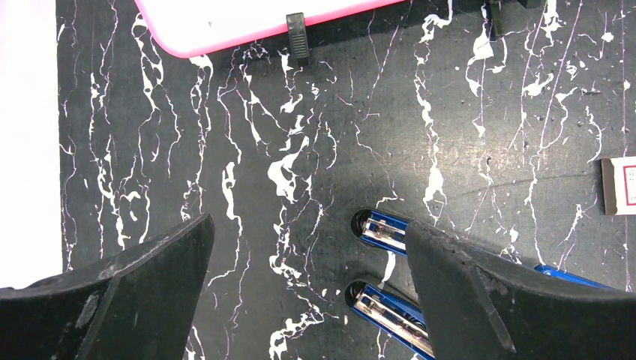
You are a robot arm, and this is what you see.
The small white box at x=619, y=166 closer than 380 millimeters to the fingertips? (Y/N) Y
